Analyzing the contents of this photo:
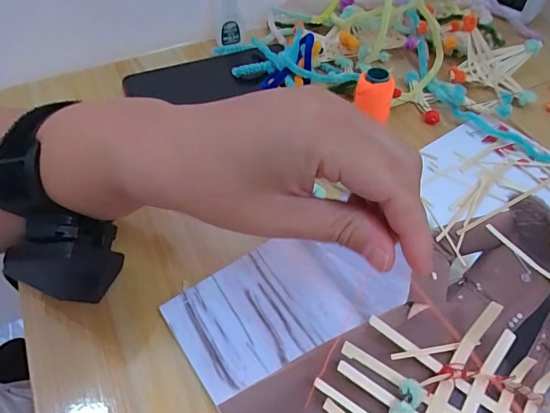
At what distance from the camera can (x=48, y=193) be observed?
21.4 centimetres

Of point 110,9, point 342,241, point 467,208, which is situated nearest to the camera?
point 342,241

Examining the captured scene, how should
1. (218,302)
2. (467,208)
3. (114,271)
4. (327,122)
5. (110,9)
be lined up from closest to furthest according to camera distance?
(327,122) → (114,271) → (218,302) → (467,208) → (110,9)

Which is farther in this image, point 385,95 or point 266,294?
point 385,95

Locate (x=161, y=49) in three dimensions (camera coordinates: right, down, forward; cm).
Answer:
(-12.3, -17.1, 45.4)

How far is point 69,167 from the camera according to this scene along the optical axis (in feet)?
0.658

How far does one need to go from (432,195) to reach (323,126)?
0.189 metres

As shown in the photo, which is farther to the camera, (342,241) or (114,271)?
(114,271)

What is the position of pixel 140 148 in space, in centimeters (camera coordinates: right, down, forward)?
(-5.7, -2.5, 17.9)

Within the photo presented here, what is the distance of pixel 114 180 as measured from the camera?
0.192 metres

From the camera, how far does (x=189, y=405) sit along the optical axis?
23.1 centimetres

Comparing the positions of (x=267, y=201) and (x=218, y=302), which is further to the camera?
(x=218, y=302)

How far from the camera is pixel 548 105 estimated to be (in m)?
0.376

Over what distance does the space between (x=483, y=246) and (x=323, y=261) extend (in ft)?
0.377

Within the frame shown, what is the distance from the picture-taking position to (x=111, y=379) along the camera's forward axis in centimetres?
24.6

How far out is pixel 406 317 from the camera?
25.7 cm

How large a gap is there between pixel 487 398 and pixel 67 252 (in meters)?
0.238

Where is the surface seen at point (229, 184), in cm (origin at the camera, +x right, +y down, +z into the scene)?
(-1.8, -0.9, 16.6)

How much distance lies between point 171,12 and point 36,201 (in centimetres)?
22.6

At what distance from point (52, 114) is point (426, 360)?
0.242 meters

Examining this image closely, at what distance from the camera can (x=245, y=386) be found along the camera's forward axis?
0.233 m

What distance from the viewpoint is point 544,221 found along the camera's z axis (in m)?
0.299
